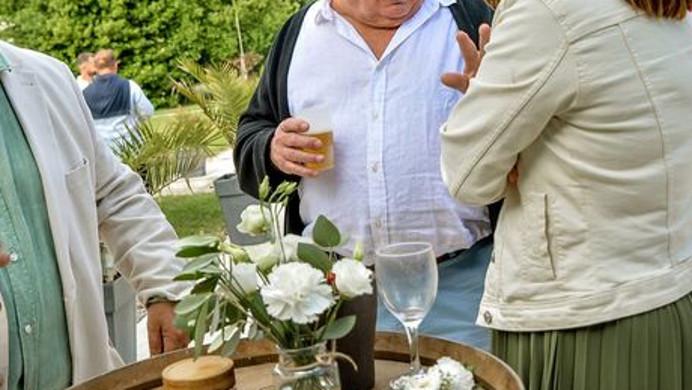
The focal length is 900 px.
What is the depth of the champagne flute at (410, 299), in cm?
148.8
